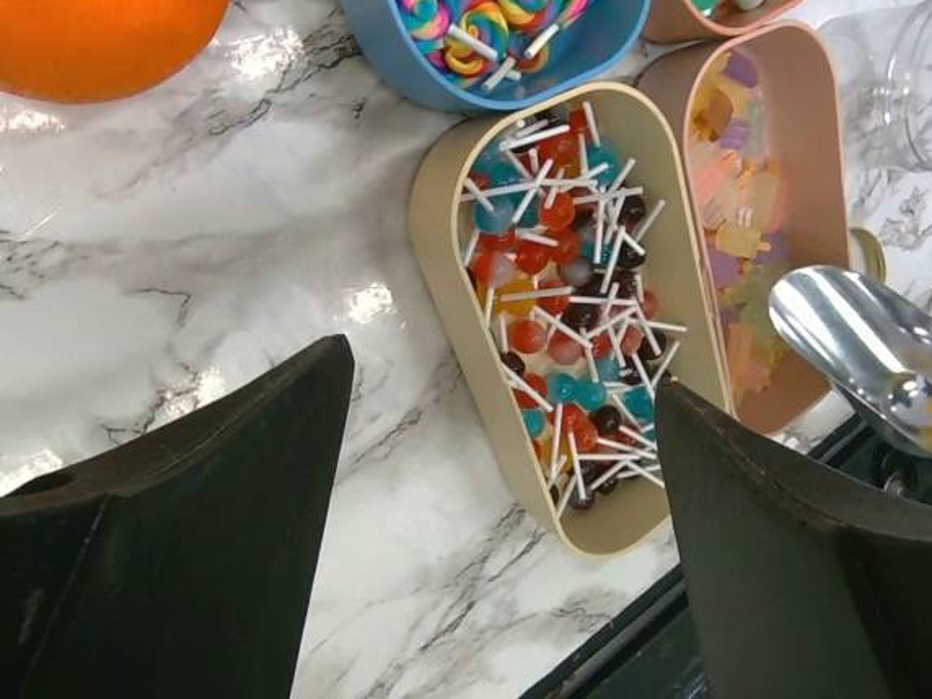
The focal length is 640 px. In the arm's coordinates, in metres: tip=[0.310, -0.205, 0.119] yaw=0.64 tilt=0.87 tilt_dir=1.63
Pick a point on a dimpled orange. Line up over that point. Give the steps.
Dimpled orange: pixel (114, 2)
Going straight down, the gripper lands at: (356, 324)
Offset right in the picture ≈ -0.067 m
Offset up in the picture ≈ 0.084 m
Picture right, in the arm's axes = (cos(yaw), sin(yaw)) = (cos(0.64), sin(0.64)) = (0.802, 0.597)
Picture up, in the arm's axes = (-sin(yaw), cos(yaw)) = (-0.597, 0.802)
Move = offset right × picture right + offset up × picture up = -0.067 × (0.802, 0.597) + 0.084 × (-0.597, 0.802) = (-0.104, 0.027) m
New position = tip + move = (0.310, -0.205) + (-0.104, 0.027) = (0.206, -0.178) m
Distance to move = √((-0.104)² + 0.027²) = 0.107 m
Lined up before moving (within 0.02 m)? 0.107 ≥ 0.02, so no
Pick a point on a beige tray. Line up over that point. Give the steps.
Beige tray: pixel (636, 510)
Going straight down, the gripper lands at: (356, 324)
Offset right in the picture ≈ 0.118 m
Offset up in the picture ≈ -0.096 m
Picture right, in the arm's axes = (cos(yaw), sin(yaw)) = (cos(0.64), sin(0.64)) = (0.802, 0.597)
Picture up, in the arm's axes = (-sin(yaw), cos(yaw)) = (-0.597, 0.802)
Move = offset right × picture right + offset up × picture up = 0.118 × (0.802, 0.597) + (-0.096) × (-0.597, 0.802) = (0.152, -0.007) m
New position = tip + move = (0.310, -0.205) + (0.152, -0.007) = (0.462, -0.212) m
Distance to move = √(0.152² + (-0.007)²) = 0.152 m
Lined up before moving (within 0.02 m)? 0.152 ≥ 0.02, so no
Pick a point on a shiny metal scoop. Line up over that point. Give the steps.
Shiny metal scoop: pixel (921, 382)
Going straight down, the gripper lands at: (356, 324)
Offset right in the picture ≈ 0.225 m
Offset up in the picture ≈ -0.036 m
Picture right, in the arm's axes = (cos(yaw), sin(yaw)) = (cos(0.64), sin(0.64)) = (0.802, 0.597)
Picture up, in the arm's axes = (-sin(yaw), cos(yaw)) = (-0.597, 0.802)
Move = offset right × picture right + offset up × picture up = 0.225 × (0.802, 0.597) + (-0.036) × (-0.597, 0.802) = (0.202, 0.105) m
New position = tip + move = (0.310, -0.205) + (0.202, 0.105) = (0.512, -0.100) m
Distance to move = √(0.202² + 0.105²) = 0.228 m
Lined up before moving (within 0.02 m)? 0.228 ≥ 0.02, so no
